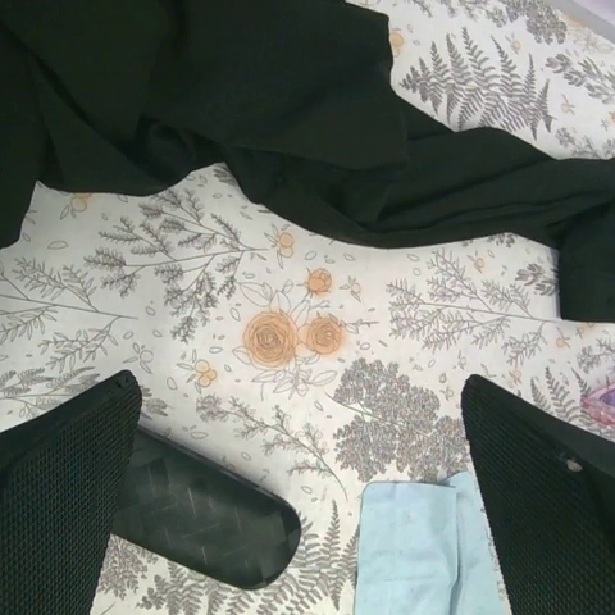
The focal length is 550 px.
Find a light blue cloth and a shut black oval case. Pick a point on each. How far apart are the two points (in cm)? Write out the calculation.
Light blue cloth: at (418, 545), depth ~ 41.9 cm
Shut black oval case: at (200, 513), depth ~ 32.7 cm
Offset across the image ~ 15.9 cm
Depth offset = 41.9 - 32.7 = 9.2 cm
Total distance = sqrt(offset across the image**2 + depth offset**2) = sqrt(15.9**2 + 9.2**2) = 18.4 cm
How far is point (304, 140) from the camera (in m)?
0.34
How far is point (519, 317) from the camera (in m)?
0.47
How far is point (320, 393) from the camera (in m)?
0.40
